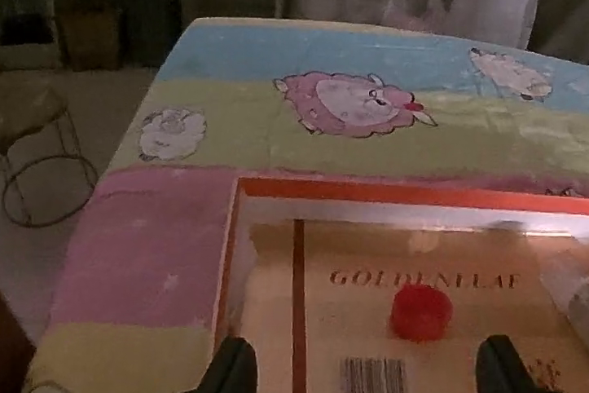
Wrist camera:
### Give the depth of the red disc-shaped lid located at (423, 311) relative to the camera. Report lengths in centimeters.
Approximately 24.7 centimeters.

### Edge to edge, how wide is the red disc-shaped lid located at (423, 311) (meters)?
Looks like 0.030 meters.

